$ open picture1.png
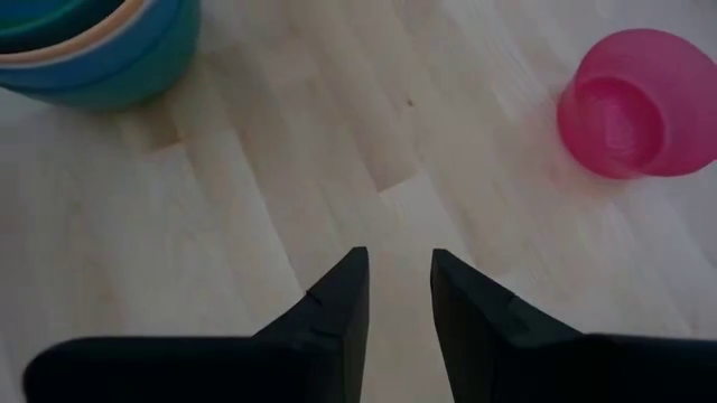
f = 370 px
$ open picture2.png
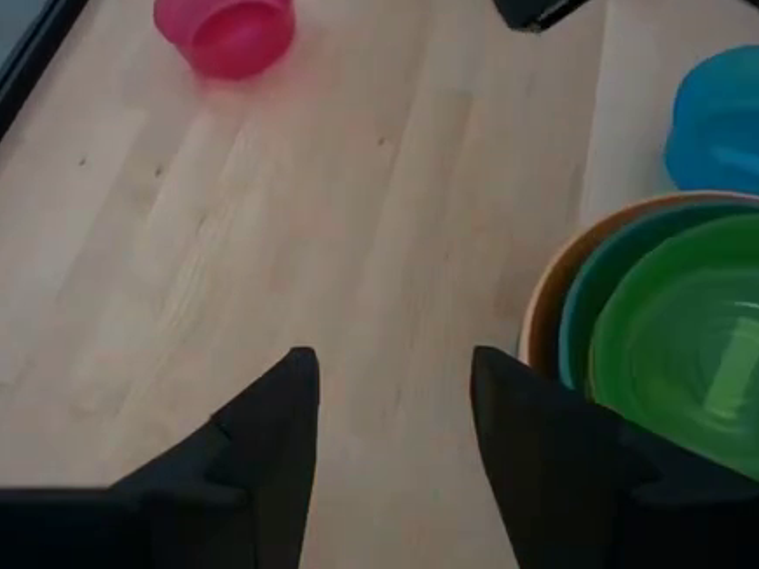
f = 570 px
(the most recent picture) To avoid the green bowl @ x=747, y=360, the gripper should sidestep left.
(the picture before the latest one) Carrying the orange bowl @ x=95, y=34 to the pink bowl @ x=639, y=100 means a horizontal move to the right in the frame.
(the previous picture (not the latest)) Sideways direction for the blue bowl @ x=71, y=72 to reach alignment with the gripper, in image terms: right.
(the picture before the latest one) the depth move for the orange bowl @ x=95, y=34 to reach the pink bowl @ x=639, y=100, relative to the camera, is farther
